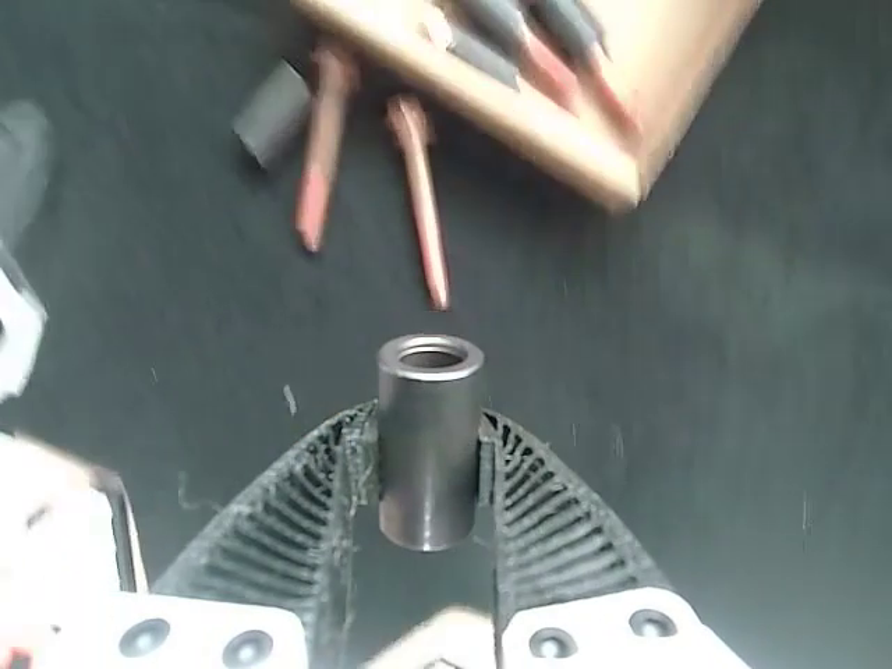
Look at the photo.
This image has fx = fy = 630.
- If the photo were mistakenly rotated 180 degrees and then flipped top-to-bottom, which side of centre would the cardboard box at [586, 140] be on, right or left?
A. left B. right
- A
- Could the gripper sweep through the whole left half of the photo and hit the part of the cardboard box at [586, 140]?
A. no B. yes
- A
